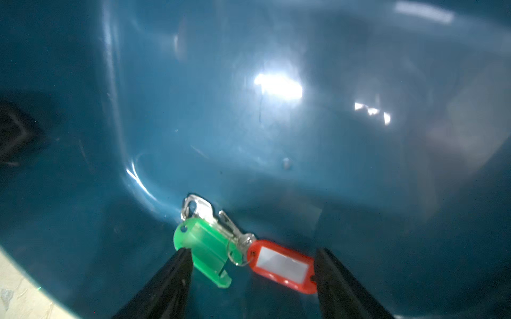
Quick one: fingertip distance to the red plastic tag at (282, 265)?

1 in

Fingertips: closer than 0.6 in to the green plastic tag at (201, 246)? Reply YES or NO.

NO

